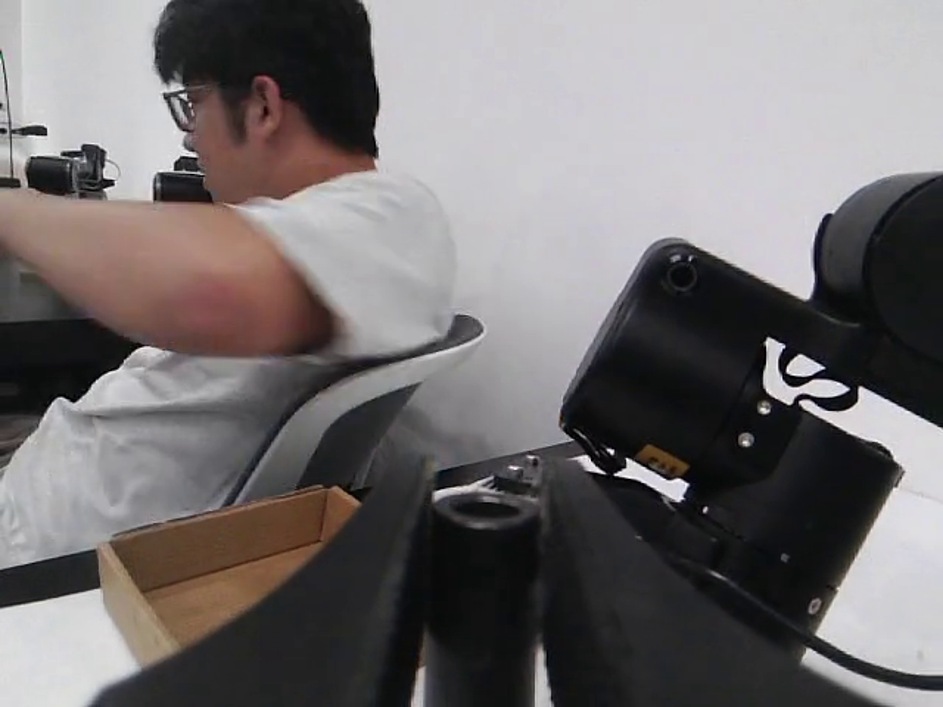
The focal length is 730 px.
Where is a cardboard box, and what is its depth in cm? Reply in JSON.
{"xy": [179, 578], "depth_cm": 46.9}
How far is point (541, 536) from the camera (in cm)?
10.5
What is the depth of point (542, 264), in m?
1.031
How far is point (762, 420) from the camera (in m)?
0.242
